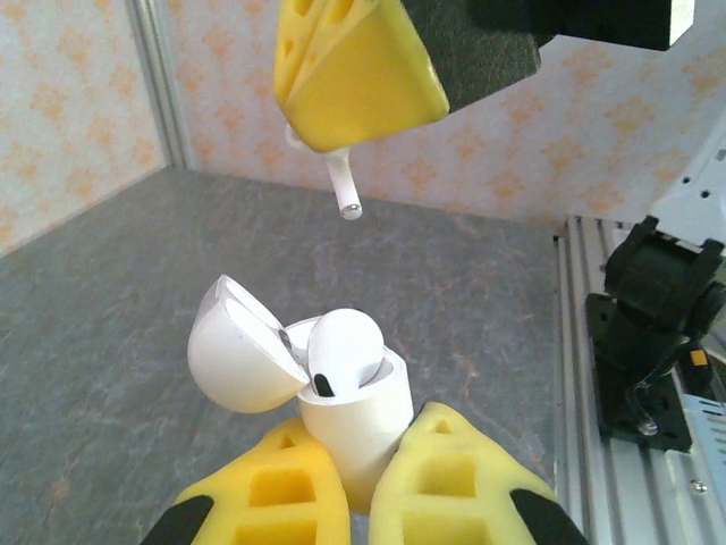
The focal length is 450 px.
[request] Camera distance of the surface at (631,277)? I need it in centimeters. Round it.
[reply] Estimated at 37 centimeters.
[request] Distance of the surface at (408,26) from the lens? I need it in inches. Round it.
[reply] Roughly 4 inches.
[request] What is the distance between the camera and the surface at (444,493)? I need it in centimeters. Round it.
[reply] It's roughly 7 centimeters from the lens.
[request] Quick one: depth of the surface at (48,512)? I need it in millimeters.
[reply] Maybe 323 millimeters.
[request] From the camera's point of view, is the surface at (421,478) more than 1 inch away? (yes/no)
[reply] yes
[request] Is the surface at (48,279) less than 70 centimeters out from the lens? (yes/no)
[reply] yes
